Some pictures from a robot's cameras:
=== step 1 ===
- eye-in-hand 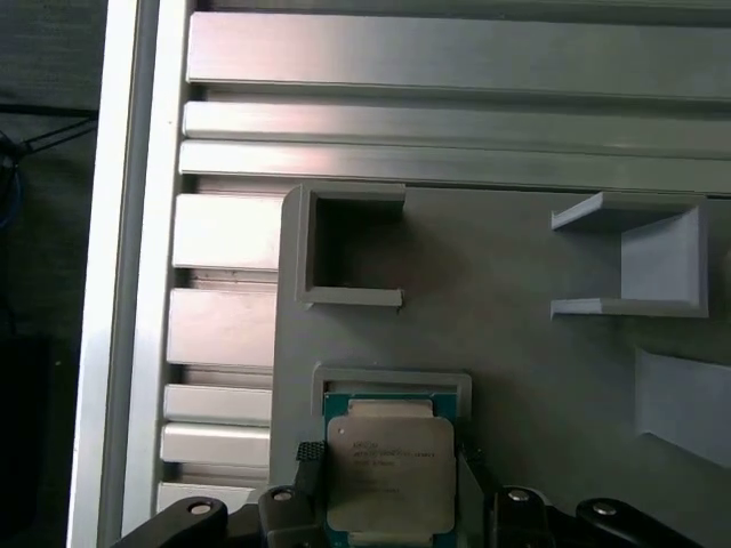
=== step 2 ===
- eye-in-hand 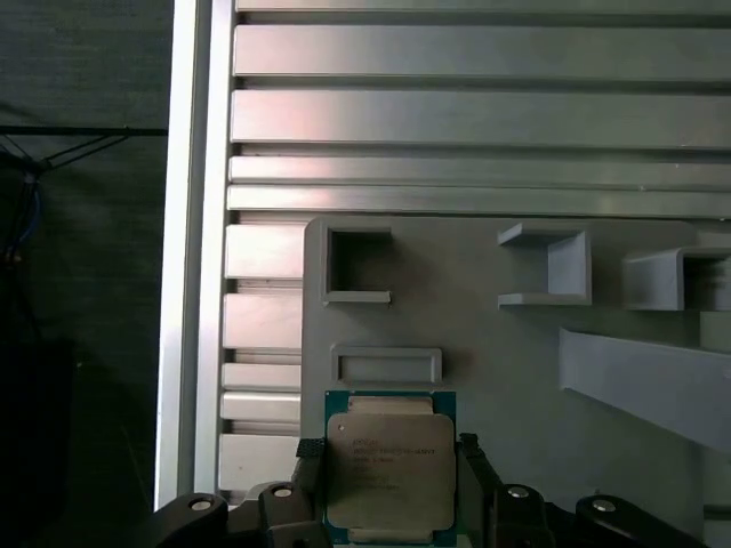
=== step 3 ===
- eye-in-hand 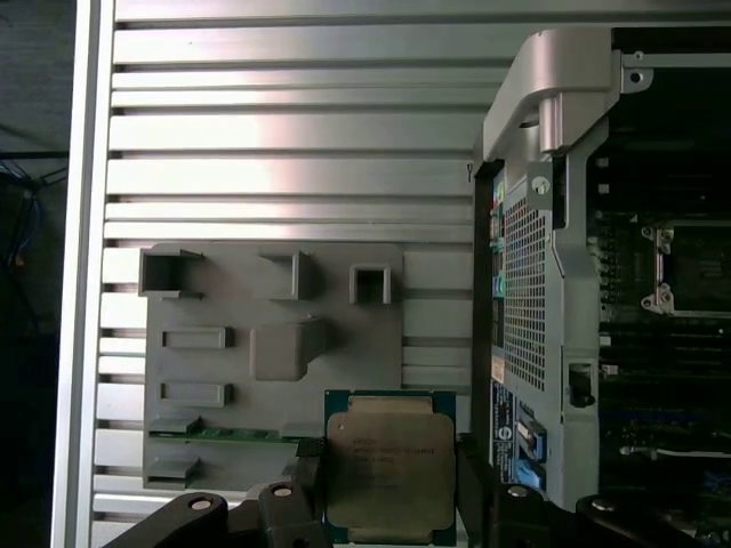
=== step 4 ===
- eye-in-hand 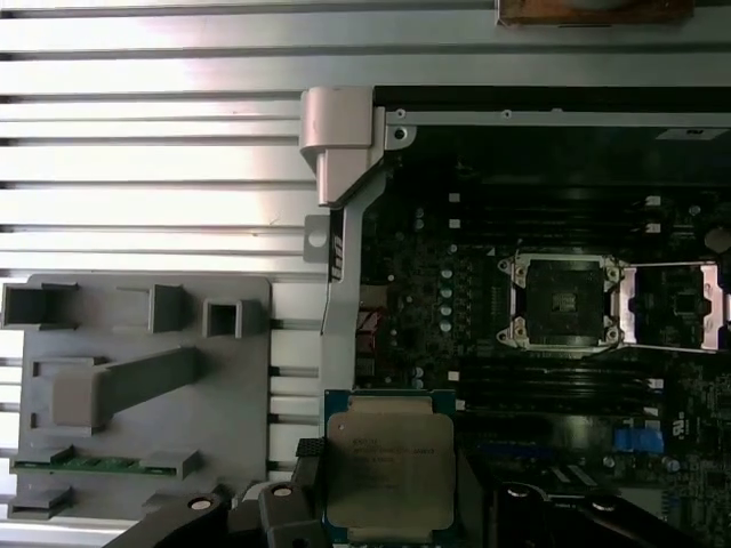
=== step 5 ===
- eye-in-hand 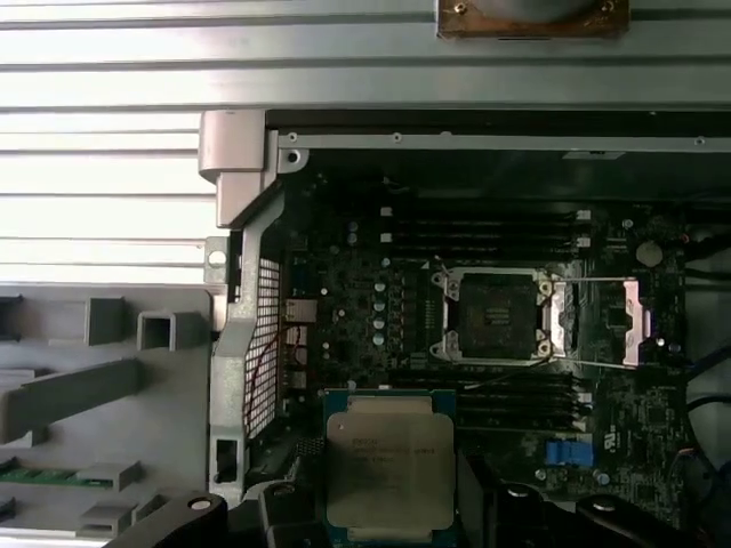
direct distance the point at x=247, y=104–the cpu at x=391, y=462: 0.35 m
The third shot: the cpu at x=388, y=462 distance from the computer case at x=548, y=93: 0.18 m
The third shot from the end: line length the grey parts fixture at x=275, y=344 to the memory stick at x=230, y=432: 0.17 m
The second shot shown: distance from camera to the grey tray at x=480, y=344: 0.25 m
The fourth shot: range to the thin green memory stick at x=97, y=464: 0.37 m
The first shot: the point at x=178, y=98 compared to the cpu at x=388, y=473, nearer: the cpu at x=388, y=473
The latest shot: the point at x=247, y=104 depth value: 0.40 m
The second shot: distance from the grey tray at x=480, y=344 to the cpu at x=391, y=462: 0.11 m
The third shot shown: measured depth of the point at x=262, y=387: 0.38 m
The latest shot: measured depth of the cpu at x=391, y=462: 0.15 m
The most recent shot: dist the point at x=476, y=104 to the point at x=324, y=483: 0.34 m
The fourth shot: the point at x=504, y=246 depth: 0.35 m
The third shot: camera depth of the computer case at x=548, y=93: 0.22 m
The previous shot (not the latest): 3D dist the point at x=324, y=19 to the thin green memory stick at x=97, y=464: 0.42 m
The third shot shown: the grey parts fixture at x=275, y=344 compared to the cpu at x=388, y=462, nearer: the cpu
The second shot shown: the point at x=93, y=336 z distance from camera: 1.12 m
